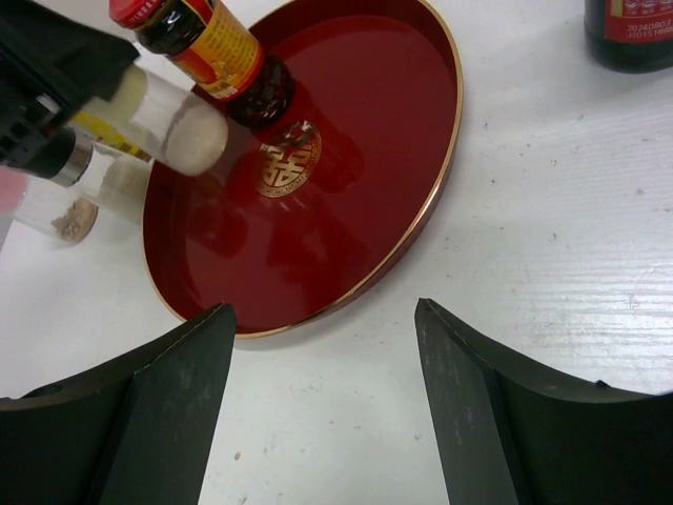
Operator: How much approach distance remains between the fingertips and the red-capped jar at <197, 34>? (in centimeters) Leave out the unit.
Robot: 21.7
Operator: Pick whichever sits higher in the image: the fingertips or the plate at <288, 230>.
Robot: the plate at <288, 230>
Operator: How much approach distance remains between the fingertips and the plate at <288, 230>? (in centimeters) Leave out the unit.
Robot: 13.4
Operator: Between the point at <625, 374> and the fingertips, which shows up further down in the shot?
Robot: the point at <625, 374>
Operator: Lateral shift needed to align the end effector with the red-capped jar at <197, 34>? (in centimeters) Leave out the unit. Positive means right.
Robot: -9.0
